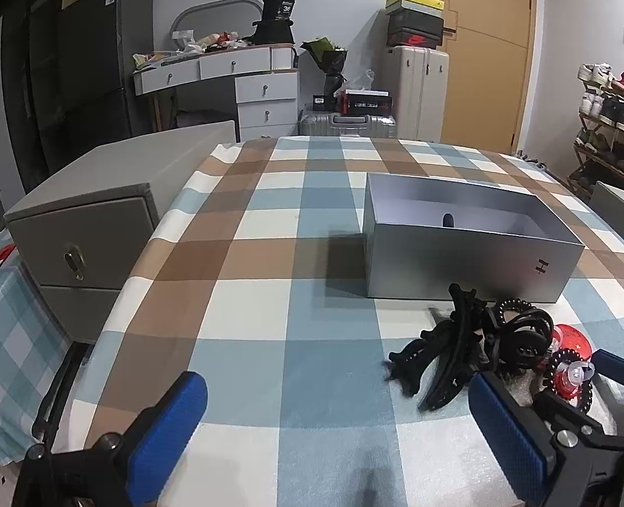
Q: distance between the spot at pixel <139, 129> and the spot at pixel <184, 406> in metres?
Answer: It's about 2.065 m.
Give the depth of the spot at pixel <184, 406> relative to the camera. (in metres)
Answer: Roughly 0.085 m.
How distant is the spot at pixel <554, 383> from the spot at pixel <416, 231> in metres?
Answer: I get 0.144 m.
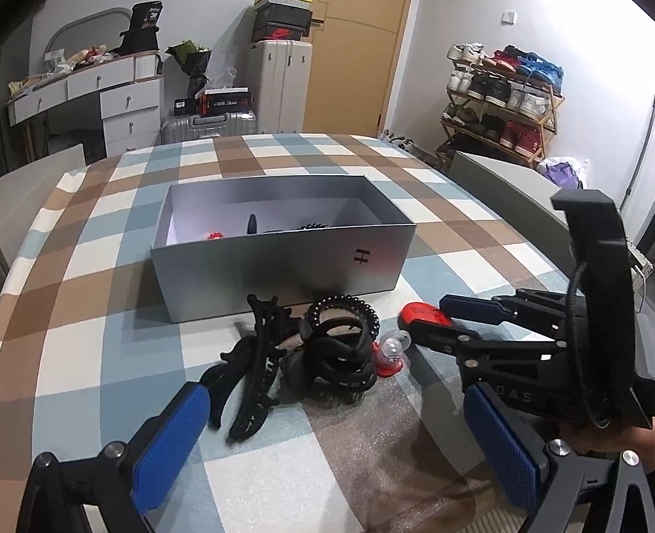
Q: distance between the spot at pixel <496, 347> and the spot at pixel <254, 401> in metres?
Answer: It's about 0.138 m.
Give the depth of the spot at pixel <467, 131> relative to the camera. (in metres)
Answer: Roughly 1.451 m.
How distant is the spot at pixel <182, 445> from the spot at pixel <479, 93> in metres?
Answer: I get 1.755 m.
